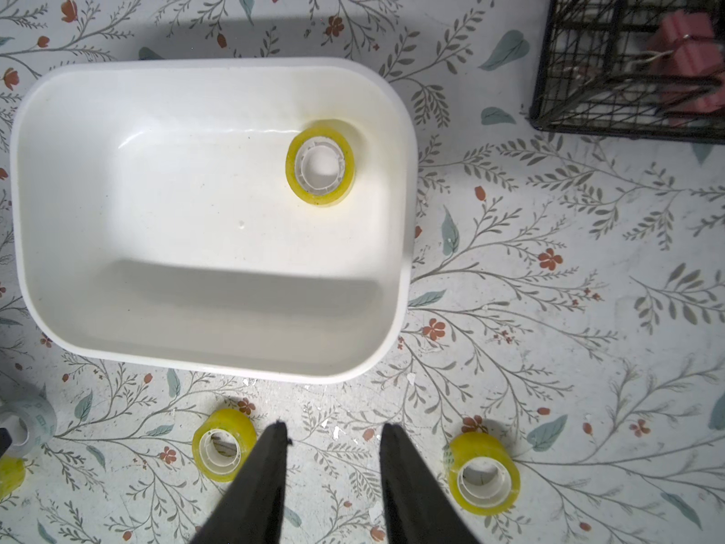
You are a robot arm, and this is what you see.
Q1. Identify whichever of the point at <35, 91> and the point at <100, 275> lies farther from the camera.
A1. the point at <100, 275>

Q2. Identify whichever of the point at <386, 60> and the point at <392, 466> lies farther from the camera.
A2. the point at <386, 60>

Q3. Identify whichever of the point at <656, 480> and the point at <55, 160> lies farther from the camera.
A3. the point at <656, 480>

